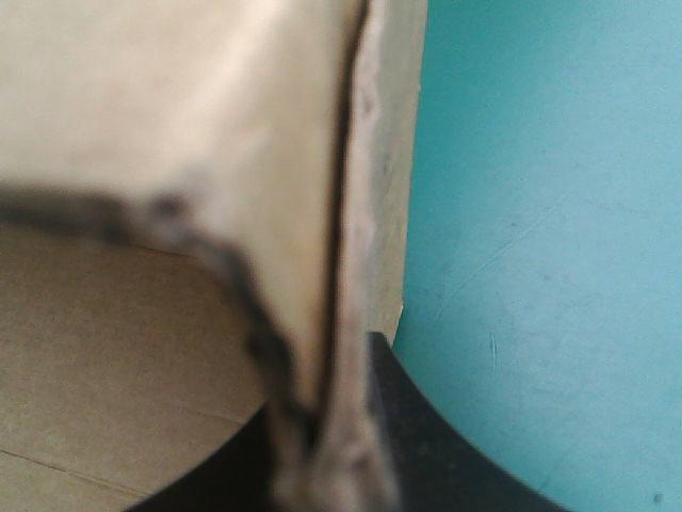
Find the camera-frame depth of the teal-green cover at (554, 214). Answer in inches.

9.5 in

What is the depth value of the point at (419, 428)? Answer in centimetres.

8.0 cm

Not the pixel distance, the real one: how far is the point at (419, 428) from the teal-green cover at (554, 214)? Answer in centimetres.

18.7 cm

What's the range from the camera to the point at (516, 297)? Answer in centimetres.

23.2 cm

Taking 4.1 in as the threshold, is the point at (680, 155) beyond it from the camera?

Yes

